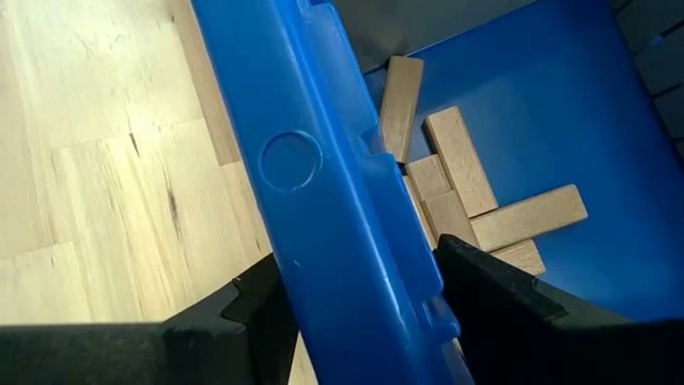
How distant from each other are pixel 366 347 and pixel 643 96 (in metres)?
0.299

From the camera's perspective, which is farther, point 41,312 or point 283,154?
point 41,312

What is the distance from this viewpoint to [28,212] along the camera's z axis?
0.627 feet

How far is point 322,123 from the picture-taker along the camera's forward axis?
0.215ft

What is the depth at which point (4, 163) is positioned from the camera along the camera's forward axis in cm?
19.4

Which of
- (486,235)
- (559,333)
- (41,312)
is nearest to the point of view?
(559,333)

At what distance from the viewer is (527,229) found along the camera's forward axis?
0.765 feet

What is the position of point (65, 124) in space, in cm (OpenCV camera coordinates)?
(-16.8, -4.1, 20.8)

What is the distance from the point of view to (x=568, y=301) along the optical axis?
65mm

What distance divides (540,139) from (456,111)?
0.063 meters

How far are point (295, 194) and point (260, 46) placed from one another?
30mm

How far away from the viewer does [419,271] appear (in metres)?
0.072

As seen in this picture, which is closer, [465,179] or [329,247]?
[329,247]

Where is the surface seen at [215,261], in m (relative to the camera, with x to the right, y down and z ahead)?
(-0.078, 0.042, 0.212)

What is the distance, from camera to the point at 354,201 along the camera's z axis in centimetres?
6.4

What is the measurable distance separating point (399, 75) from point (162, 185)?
18.0cm

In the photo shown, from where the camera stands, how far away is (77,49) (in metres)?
0.221

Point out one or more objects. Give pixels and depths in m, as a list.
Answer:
- bin (322, 193): 0.064 m
